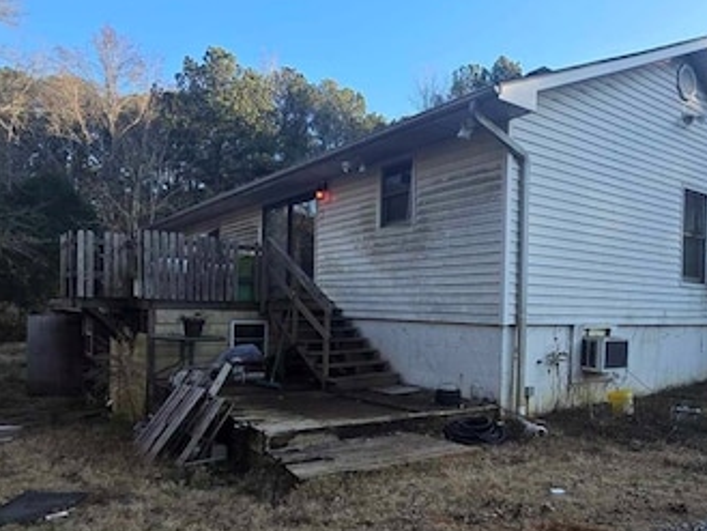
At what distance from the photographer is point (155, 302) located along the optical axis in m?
8.53

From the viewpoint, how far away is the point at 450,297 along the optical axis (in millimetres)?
7825

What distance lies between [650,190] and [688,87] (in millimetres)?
1835

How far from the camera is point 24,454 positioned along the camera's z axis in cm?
614

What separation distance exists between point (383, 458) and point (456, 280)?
10.4ft

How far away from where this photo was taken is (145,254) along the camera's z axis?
28.3 ft

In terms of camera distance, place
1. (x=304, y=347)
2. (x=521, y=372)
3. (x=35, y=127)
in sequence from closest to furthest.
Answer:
(x=521, y=372), (x=304, y=347), (x=35, y=127)

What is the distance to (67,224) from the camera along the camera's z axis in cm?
2096

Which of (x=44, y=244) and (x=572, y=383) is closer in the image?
(x=572, y=383)

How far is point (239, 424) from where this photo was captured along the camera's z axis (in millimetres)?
5864

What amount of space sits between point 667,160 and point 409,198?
4.15 meters

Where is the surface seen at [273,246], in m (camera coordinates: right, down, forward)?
(-1.15, -0.25, 9.13)

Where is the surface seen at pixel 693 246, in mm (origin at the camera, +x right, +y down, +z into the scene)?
(5632, -300, 9774)

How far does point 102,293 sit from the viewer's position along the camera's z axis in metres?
9.16

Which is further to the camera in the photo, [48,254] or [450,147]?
[48,254]

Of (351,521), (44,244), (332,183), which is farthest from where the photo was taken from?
(44,244)

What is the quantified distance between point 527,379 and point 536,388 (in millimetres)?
238

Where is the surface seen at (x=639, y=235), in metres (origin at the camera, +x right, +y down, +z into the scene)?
(4.24, -0.42, 8.79)

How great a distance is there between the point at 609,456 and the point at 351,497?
2.78 m

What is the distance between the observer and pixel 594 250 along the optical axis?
8.11 metres

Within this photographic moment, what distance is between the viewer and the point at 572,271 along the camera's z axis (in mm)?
7804

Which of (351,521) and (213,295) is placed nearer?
(351,521)

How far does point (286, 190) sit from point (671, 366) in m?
7.17
